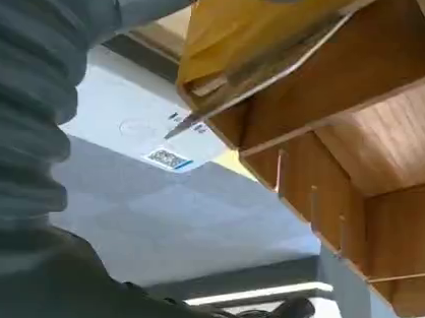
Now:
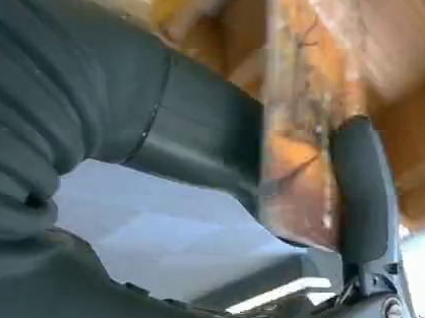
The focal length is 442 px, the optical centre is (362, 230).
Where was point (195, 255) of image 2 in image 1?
[216, 235]
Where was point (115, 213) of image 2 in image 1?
[149, 180]
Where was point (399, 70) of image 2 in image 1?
[417, 163]
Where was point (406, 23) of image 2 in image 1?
out of view
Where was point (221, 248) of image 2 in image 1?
[242, 233]
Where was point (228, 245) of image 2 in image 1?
[249, 232]
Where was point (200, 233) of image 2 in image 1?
[225, 215]
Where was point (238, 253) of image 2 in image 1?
[257, 241]
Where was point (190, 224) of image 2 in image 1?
[217, 204]
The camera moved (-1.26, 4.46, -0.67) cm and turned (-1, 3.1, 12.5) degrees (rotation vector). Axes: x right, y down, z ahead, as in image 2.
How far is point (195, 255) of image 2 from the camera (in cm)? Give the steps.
Same point in image 1: (216, 235)
Lens distortion: small
Corrected for the turn = (216, 235) rotated by (1, -3.1, -12.5) degrees = (193, 262)
Disparity in y = 262 − 255 = 7 px, too small to triangulate
Estimated depth ≈ 294.4 cm
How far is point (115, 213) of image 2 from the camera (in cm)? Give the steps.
Same point in image 1: (149, 180)
Lens distortion: small
Corrected for the turn = (149, 180) rotated by (1, -3.1, -12.5) degrees = (112, 222)
Disparity in y = 222 − 213 = 9 px, too small to triangulate
Estimated depth ≈ 216.6 cm
